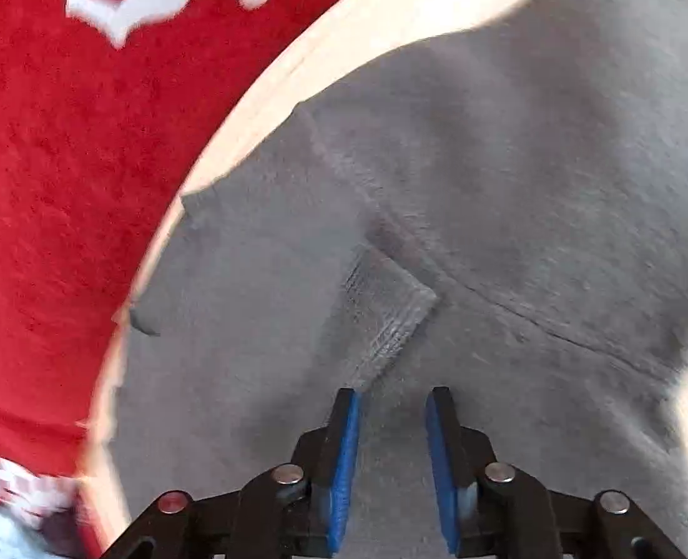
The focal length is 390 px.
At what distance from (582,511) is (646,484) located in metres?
0.057

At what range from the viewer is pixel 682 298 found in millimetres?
90

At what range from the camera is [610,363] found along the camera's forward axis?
4.11 inches

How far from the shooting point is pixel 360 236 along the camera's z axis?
0.177 metres

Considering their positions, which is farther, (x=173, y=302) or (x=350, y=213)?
(x=173, y=302)

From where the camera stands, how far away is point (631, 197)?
0.341 feet

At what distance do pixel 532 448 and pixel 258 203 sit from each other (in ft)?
0.653

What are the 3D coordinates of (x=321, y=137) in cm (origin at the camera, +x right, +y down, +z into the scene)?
(-1.4, -7.9, 20.2)

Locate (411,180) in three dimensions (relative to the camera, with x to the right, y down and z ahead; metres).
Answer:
(0.029, -0.044, 0.164)

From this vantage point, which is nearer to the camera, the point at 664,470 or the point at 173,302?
the point at 664,470

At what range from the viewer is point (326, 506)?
7.3cm

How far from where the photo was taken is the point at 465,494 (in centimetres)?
7.1

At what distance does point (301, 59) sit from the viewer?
220mm

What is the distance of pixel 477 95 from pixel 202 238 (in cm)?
20.5

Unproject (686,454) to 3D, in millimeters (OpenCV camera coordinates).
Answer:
(115, 59, 81)

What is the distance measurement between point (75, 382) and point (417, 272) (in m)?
0.421

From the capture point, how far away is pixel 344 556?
148 millimetres

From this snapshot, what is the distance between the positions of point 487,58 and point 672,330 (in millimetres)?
137

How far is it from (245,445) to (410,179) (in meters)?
0.164

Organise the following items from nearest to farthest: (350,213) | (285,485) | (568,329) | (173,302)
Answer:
1. (285,485)
2. (568,329)
3. (350,213)
4. (173,302)

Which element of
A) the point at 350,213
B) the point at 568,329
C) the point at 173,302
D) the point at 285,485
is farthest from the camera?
the point at 173,302

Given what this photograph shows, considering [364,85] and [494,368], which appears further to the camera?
[364,85]

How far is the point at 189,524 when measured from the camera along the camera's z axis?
0.212 ft
